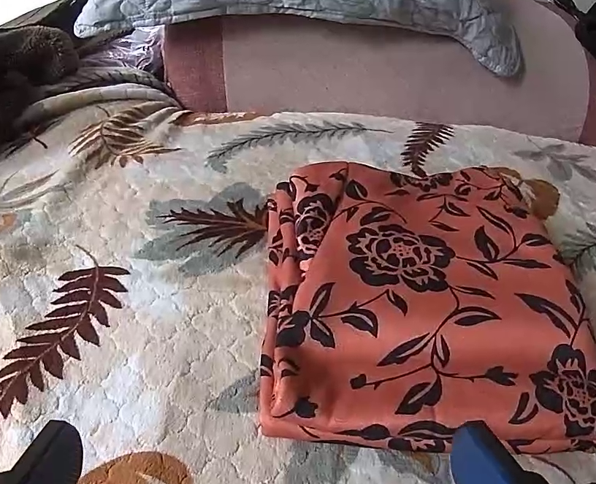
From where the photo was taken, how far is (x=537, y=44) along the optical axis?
638 mm

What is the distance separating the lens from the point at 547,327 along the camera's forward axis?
26.6 cm

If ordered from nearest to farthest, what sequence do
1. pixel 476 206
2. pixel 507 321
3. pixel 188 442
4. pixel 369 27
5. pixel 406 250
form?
pixel 188 442 → pixel 507 321 → pixel 406 250 → pixel 476 206 → pixel 369 27

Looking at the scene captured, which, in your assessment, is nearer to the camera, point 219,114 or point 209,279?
point 209,279

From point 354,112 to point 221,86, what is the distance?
206 millimetres

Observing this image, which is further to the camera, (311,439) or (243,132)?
(243,132)

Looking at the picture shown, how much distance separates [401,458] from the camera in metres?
0.24

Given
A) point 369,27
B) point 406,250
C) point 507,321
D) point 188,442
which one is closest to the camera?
point 188,442

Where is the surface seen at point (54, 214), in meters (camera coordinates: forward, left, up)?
(0.400, 0.241, 0.033)

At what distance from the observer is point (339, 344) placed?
265 millimetres

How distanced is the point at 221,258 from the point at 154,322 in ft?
0.28

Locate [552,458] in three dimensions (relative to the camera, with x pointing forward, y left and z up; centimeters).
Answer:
(23.8, -17.4, -13.7)

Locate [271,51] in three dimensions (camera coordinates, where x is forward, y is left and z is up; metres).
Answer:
(0.627, 0.035, 0.286)

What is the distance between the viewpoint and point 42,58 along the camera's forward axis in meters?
0.57

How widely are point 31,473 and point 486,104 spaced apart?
74.6cm

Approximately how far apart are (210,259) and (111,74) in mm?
436

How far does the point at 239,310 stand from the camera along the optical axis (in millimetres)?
331

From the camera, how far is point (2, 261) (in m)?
0.32

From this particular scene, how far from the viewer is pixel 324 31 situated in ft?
2.01

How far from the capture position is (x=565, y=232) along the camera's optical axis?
0.45 meters

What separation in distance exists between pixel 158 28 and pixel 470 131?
537 mm

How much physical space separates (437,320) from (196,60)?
550 mm
